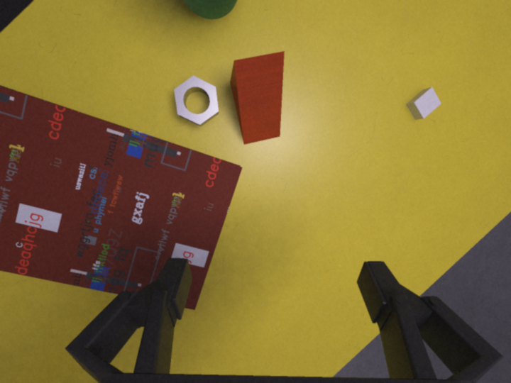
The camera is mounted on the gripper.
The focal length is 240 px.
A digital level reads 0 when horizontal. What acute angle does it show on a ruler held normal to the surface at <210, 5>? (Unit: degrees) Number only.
8
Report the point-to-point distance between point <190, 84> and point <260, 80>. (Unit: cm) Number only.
7
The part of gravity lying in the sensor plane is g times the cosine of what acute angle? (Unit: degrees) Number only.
77
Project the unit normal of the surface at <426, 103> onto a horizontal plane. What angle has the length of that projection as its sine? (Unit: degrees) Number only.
0
